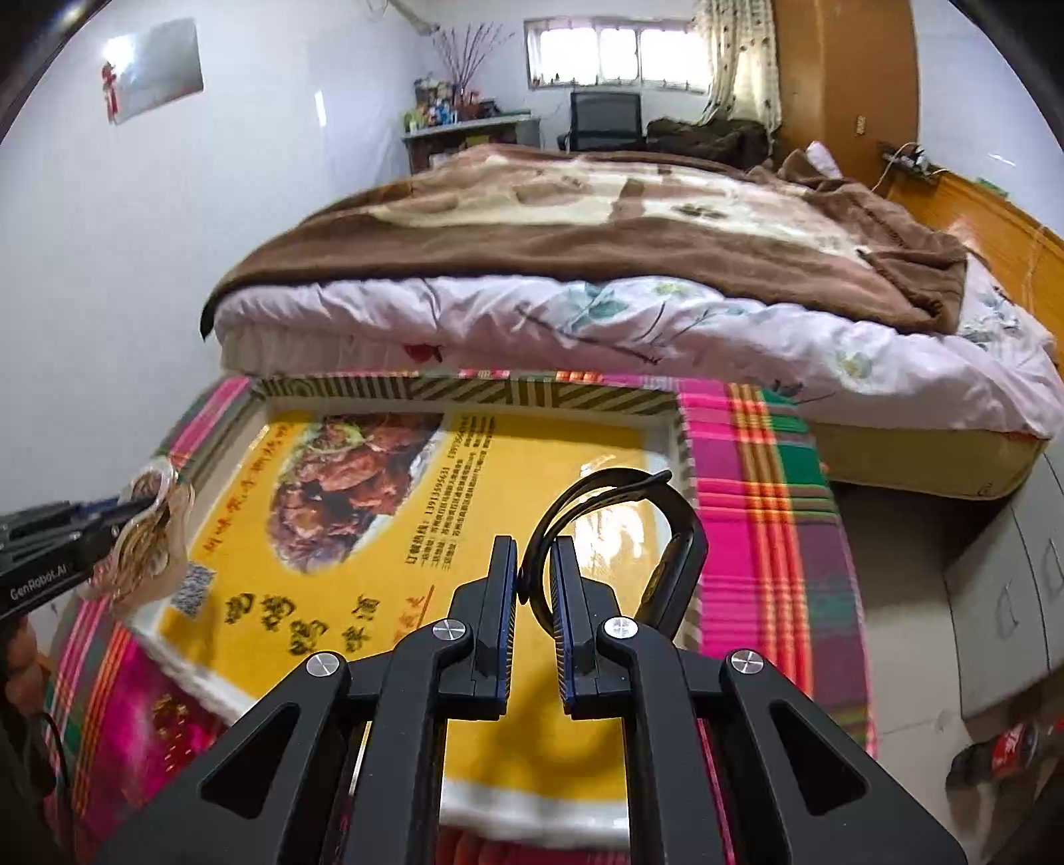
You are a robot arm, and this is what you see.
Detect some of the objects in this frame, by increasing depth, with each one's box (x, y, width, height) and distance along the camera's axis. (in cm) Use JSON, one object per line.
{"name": "yellow printed tray", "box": [132, 377, 558, 468], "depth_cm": 22.6}
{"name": "bed", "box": [201, 146, 863, 352], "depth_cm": 62.4}
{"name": "brown blanket", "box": [201, 145, 765, 192], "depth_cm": 73.3}
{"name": "black office chair", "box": [557, 90, 89, 62], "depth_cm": 184.4}

